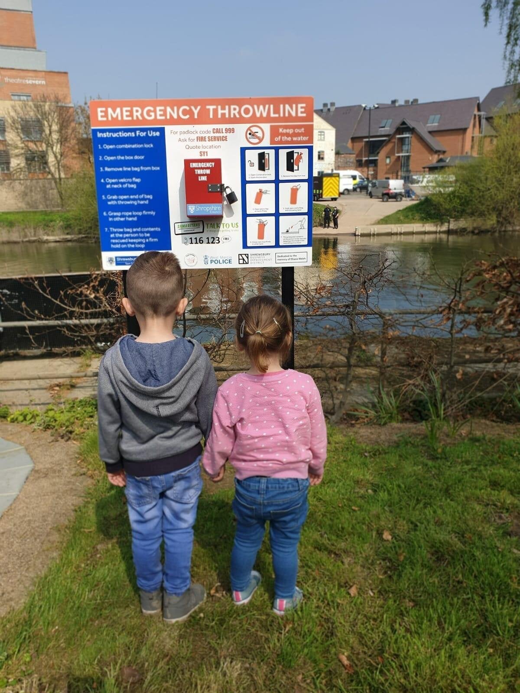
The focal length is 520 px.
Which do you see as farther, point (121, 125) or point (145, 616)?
point (121, 125)

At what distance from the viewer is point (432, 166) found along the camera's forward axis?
217ft

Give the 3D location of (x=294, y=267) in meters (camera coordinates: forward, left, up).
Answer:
(3.93, -0.26, 0.59)

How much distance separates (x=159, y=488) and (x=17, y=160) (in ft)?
189

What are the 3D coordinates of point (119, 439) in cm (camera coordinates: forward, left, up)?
(234, 63, -42)

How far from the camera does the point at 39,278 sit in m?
6.92

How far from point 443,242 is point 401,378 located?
5.78 metres

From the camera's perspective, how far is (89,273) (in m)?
6.74

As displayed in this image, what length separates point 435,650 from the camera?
86.5 inches

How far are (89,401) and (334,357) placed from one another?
255 centimetres

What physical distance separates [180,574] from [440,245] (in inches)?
304

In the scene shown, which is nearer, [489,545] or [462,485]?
[489,545]

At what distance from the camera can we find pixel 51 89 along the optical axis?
59.2 metres

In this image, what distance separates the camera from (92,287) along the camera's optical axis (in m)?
6.22

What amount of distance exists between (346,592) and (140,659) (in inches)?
39.4

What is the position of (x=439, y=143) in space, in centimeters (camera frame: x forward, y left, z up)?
(7775, -2672, 3020)

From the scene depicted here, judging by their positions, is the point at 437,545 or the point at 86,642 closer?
the point at 86,642

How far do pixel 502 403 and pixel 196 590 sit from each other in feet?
13.1

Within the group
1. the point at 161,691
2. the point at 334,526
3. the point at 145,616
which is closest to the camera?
the point at 161,691

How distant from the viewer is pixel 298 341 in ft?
17.1

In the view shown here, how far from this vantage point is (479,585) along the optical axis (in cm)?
254

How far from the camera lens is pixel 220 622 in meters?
2.43

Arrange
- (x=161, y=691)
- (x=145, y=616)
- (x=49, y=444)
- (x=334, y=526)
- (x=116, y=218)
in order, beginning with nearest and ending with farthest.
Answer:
1. (x=161, y=691)
2. (x=145, y=616)
3. (x=334, y=526)
4. (x=116, y=218)
5. (x=49, y=444)
